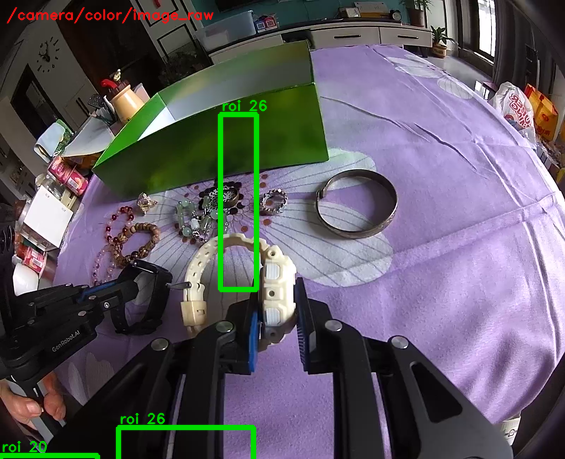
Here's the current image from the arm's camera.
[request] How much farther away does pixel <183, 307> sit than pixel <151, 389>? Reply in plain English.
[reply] I'd say 8.4 cm.
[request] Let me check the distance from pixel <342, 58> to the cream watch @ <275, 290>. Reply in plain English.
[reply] Around 46.5 cm, point to point.
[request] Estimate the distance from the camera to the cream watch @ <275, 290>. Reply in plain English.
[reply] Estimated at 9.3 cm.
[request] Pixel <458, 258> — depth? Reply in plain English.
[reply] Approximately 10.7 cm.
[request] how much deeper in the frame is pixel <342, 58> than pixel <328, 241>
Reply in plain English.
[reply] 18.8 cm, approximately.
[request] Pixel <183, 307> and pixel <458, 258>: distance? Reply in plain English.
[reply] Estimated: 18.5 cm.
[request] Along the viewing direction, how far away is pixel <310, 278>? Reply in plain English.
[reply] Pixel <310, 278> sits about 13.3 cm away.
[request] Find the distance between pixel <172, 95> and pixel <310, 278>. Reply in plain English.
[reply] Somewhere around 38.3 cm.
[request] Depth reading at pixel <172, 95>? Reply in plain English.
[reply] Depth: 30.1 cm.
